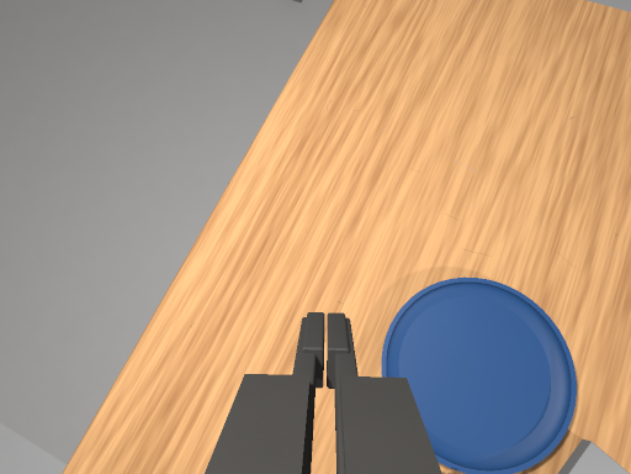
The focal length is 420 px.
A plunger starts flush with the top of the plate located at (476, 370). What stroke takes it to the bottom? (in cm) 0.9
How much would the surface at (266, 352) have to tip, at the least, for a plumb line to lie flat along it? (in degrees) 90
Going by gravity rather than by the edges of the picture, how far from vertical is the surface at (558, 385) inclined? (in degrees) 66
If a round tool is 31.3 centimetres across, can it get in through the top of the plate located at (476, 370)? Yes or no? No.
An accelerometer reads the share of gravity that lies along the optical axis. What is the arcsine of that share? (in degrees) 71
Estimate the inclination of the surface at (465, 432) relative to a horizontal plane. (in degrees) 0
